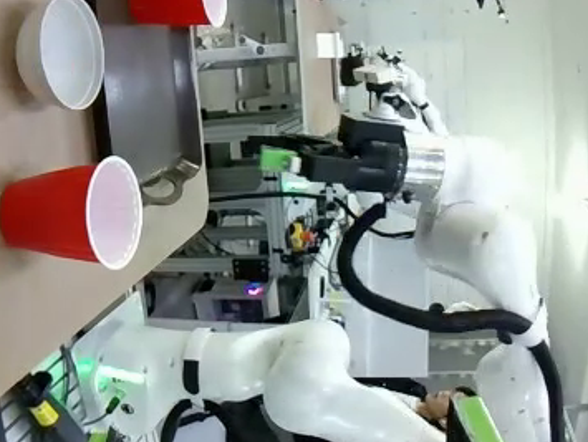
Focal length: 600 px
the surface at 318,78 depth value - 207.9 cm.
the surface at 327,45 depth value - 217.9 cm.
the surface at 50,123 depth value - 57.2 cm.
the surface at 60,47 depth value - 56.1 cm.
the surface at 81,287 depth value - 63.1 cm.
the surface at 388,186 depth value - 68.2 cm.
